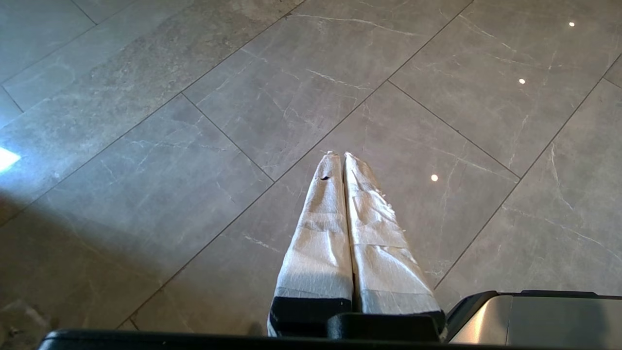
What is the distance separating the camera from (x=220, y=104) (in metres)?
0.818

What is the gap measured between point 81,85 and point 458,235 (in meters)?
1.030

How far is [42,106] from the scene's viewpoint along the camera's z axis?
82.8cm

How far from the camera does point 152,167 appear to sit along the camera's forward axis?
75.5cm

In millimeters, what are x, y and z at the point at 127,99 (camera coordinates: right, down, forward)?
(-487, -214, 829)

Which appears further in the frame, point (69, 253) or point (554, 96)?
point (554, 96)

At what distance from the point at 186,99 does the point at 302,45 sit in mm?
354

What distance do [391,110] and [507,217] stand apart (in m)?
0.366

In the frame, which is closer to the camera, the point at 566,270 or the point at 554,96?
the point at 566,270

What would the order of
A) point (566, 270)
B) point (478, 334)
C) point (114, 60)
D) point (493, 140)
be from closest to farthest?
point (478, 334)
point (566, 270)
point (493, 140)
point (114, 60)

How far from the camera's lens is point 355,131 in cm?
78.4

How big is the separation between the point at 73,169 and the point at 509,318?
3.023 ft

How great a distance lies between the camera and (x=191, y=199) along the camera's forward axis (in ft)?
2.375

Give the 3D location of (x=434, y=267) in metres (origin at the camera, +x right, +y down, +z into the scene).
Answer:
(0.259, 0.182, 0.662)

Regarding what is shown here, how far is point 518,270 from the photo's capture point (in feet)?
2.156

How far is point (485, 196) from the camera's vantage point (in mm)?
719

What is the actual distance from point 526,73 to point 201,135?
874 mm

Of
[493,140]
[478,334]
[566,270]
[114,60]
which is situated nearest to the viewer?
[478,334]

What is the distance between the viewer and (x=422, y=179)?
736 mm

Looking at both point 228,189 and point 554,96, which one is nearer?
point 228,189

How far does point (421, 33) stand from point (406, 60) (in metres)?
0.114

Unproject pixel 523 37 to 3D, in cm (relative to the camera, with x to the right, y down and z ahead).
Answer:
(60.6, -41.1, 89.3)

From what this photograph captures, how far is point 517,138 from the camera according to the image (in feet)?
2.537
